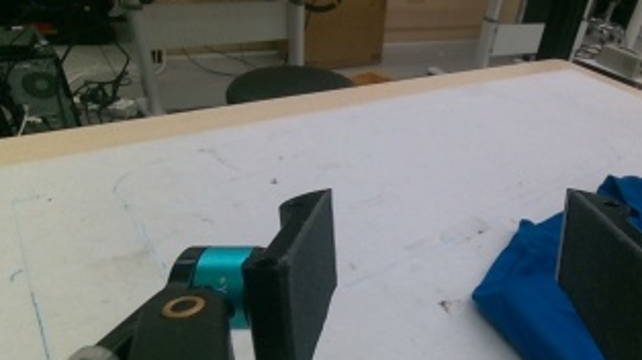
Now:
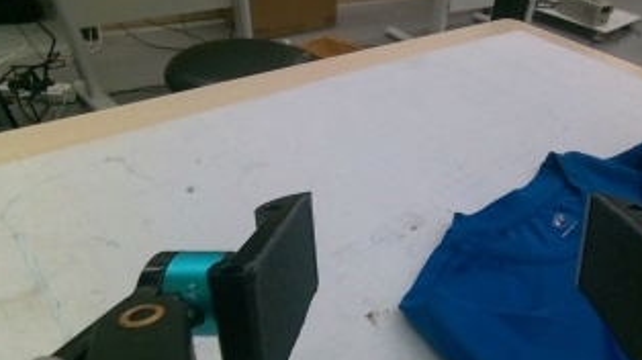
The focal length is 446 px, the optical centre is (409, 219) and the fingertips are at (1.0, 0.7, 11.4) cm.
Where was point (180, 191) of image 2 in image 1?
[266, 182]
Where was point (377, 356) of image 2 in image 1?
[451, 339]
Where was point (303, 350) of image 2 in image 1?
[382, 327]
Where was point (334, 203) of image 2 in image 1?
[405, 204]
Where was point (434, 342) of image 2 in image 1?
[507, 329]
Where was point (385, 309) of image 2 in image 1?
[457, 300]
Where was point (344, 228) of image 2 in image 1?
[415, 226]
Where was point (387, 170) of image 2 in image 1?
[453, 180]
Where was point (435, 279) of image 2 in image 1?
[503, 277]
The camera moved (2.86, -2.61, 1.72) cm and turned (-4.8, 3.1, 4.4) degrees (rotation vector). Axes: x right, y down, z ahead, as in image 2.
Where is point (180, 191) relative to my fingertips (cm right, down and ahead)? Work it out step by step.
Match in image 1: (266, 182)
Lens distortion: small
With the camera's turn undone = (266, 182) rotated by (4.8, -3.1, -4.4) degrees = (233, 155)
Disparity in x = 233 - 180 = 53 px
Pixels from centre = 233 - 409 = -176 px
Depth = (focal length · move right - pixels from centre · move ahead) / disparity = (446 · 2.86 - (-176) · 1.72) / 53 = (1275.56 - (-302.72)) / 53 = 1578.28 / 53 = 29.8 cm
Right of the camera = (x - centre x) · depth / focal length = (180 - 409) · 29.8 / 446 = -15.3 cm
Down from the camera = (y - centre y) · depth / focal length = (191 - 219) · 29.8 / 446 = -1.9 cm
From the fingertips = (right, down, depth) - fingertips = (-15.3, -1.9, 29.8) - (1.0, 0.7, 11.4) = (-16.3, -2.6, 18.4) cm
Between the fingers? no
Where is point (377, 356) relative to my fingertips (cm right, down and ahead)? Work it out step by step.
Match in image 1: (451, 339)
Lens distortion: small
With the camera's turn undone = (451, 339) rotated by (4.8, -3.1, -4.4) degrees = (434, 297)
Disparity in y = 297 - 356 = -59 px
Pixels from centre = 297 - 219 = 78 px
Depth = (focal length · move down - pixels from centre · move ahead) / disparity = (446 · (-2.61) - 78 · 1.72) / (-59) = (-1164.06 - 134.16) / (-59) = -1298.22 / (-59) = 22.0 cm
Right of the camera = (x - centre x) · depth / focal length = (377 - 409) · 22.0 / 446 = -1.6 cm
Down from the camera = (y - centre y) · depth / focal length = (356 - 219) · 22.0 / 446 = 6.8 cm
From the fingertips = (right, down, depth) - fingertips = (-1.6, 6.8, 22.0) - (1.0, 0.7, 11.4) = (-2.6, 6.1, 10.6) cm
Between the fingers? no
